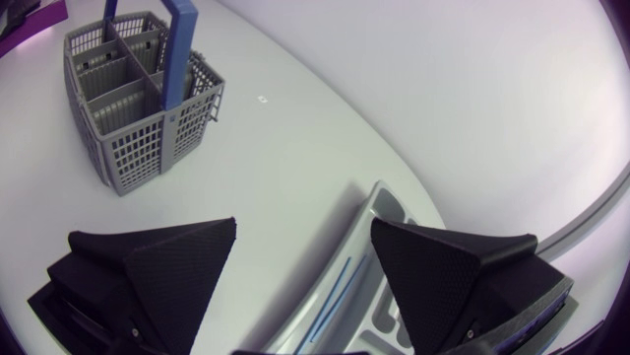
<question>Tell me which of point (x=459, y=117) and point (x=134, y=174) is more distant from the lens. Tell me briefly.</question>
<answer>My answer is point (x=459, y=117).</answer>
<question>Point (x=395, y=211) is further than point (x=333, y=323) by how much in inches? Tell me briefly.</question>
<answer>About 5.8 inches.</answer>
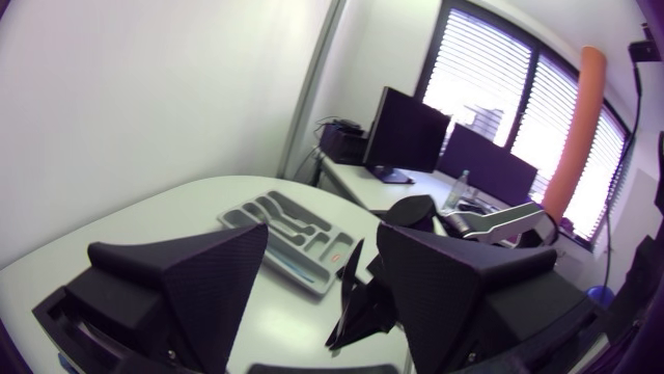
<question>Tell me which of point (x=409, y=166) and point (x=458, y=113) is more distant from the lens. Tell me briefly.</question>
<answer>My answer is point (x=458, y=113).</answer>
<question>Point (x=304, y=31) is further than point (x=233, y=16) by how much in inches? Tell me briefly.</question>
<answer>About 17.8 inches.</answer>
